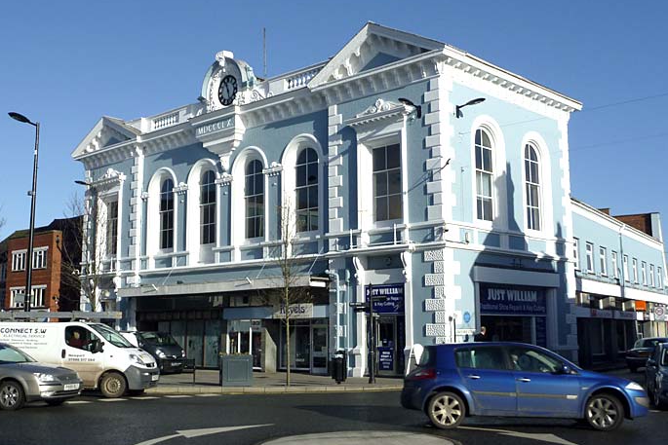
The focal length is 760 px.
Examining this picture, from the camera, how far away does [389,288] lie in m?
27.2

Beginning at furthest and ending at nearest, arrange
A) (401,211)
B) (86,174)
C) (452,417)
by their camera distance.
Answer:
(86,174), (401,211), (452,417)

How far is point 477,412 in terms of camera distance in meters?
12.7

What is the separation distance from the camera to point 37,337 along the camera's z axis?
20.5 metres

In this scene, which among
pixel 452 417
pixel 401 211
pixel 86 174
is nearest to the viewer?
pixel 452 417

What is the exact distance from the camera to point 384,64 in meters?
27.9

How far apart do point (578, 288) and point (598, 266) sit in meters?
7.46

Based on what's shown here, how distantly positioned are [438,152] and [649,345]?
46.4 feet

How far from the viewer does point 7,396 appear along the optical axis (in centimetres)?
1587

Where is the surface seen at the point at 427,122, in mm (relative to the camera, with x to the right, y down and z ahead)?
(3292, -3535, 26625)

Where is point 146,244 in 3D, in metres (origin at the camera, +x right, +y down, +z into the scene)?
(-9.17, 1.10, 37.00)

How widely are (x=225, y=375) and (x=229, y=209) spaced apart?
11092 mm

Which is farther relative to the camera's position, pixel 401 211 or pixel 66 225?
pixel 66 225

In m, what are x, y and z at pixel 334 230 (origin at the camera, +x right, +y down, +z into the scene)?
(0.04, 0.30, 28.96)

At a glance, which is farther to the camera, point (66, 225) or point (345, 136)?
point (66, 225)

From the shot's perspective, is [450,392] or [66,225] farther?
[66,225]

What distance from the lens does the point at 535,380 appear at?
12.7 metres

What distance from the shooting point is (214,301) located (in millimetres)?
33050

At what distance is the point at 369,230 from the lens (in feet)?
91.5

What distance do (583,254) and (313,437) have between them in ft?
100

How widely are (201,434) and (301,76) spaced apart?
2134cm

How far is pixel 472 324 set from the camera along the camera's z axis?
26.4m

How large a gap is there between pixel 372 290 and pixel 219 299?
9.68m
